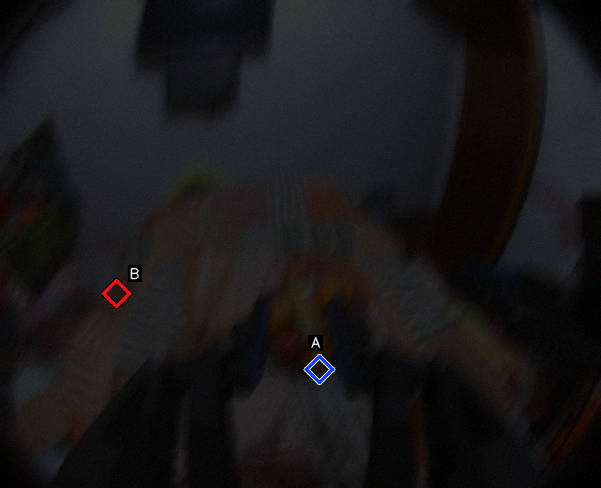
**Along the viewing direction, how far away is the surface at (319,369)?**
The camera sees the surface at (319,369) at a depth of 29.2 centimetres.

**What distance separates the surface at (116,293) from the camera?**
Judging by eye, the surface at (116,293) is 37.7 centimetres from the camera.

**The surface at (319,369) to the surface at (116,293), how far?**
In the real scene, the surface at (319,369) and the surface at (116,293) are separated by 44.8 centimetres, point to point.

